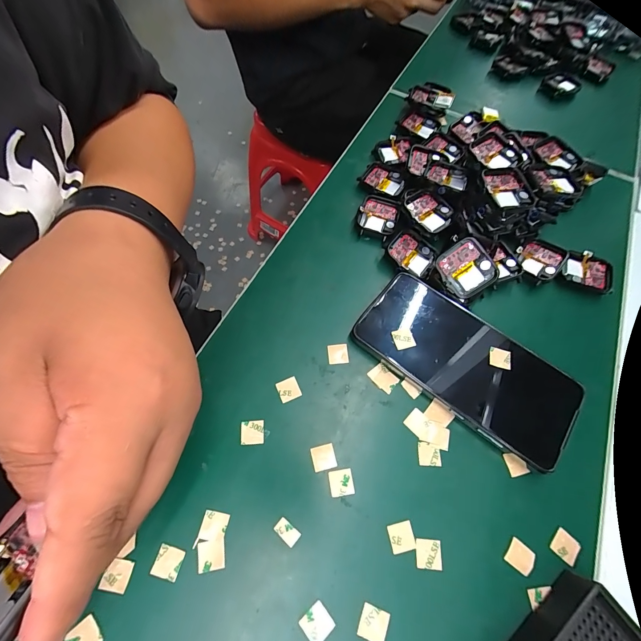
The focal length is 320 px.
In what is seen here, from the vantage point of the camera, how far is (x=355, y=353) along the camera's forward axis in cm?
25.3

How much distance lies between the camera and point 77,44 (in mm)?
179

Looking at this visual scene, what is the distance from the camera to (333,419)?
230mm

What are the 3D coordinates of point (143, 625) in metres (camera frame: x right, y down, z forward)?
(-0.097, 0.168, 0.178)

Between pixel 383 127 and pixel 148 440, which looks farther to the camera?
pixel 383 127

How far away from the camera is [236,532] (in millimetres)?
199

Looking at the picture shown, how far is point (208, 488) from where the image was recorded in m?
0.207

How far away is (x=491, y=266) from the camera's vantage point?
0.255 m

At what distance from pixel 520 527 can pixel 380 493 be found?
0.303ft

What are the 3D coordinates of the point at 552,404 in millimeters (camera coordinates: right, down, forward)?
(166, 60, 231)

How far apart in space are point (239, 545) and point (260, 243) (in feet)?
3.486

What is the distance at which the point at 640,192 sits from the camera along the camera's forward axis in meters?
0.347

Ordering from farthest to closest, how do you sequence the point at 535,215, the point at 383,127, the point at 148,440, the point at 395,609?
the point at 383,127 → the point at 535,215 → the point at 395,609 → the point at 148,440

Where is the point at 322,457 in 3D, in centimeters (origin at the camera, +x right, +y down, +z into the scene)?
(0.1, 9.3, 21.9)

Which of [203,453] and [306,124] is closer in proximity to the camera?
[203,453]

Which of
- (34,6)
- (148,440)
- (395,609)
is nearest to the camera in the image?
(148,440)

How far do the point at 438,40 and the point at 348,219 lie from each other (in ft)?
1.227

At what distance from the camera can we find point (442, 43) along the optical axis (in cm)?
47.6

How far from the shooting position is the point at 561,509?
0.705 feet

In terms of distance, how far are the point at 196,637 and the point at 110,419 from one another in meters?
0.162

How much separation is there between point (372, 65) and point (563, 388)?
620 mm

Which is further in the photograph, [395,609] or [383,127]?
[383,127]

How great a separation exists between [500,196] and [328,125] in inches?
21.39
